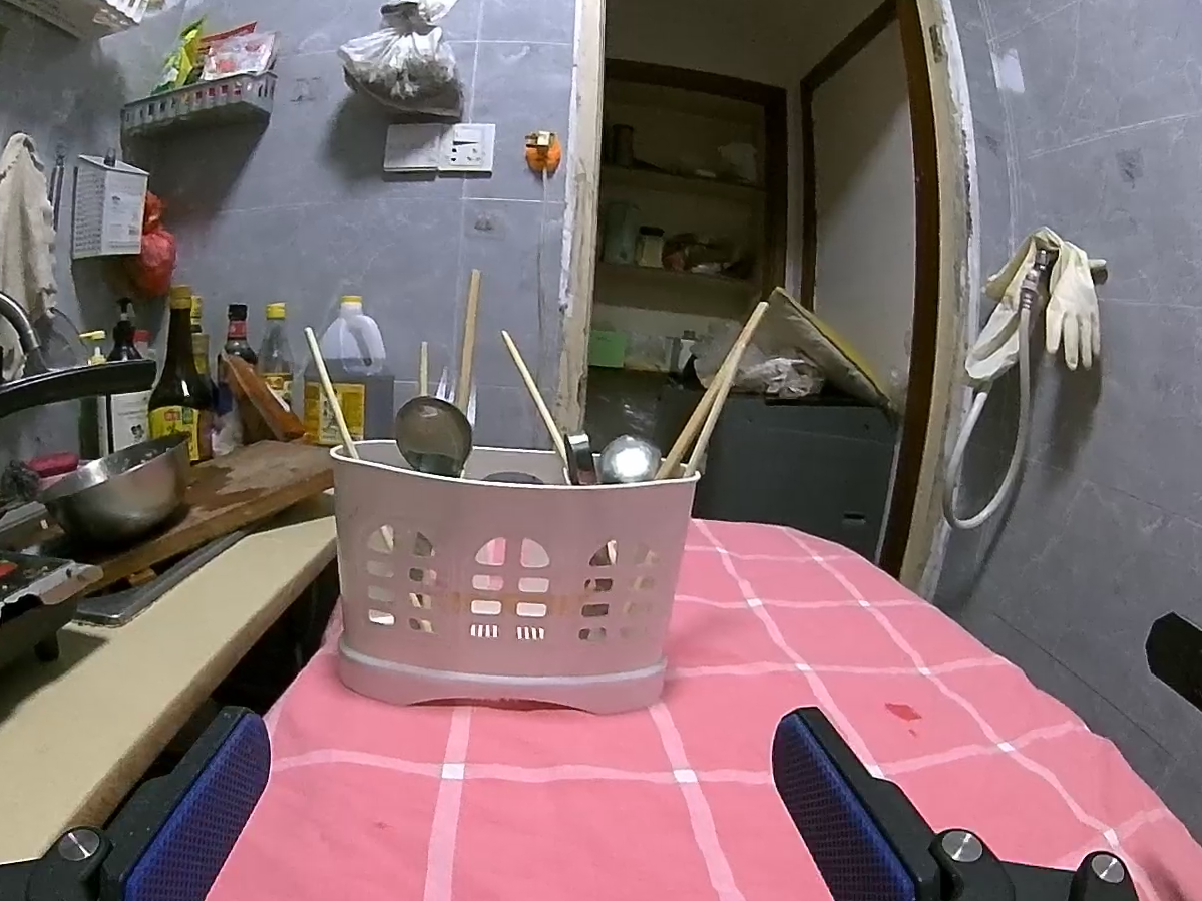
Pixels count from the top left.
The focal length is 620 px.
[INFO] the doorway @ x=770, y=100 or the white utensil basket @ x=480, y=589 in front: white utensil basket
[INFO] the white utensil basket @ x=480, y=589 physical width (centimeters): 17.6
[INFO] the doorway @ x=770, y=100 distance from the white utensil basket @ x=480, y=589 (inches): 97.0
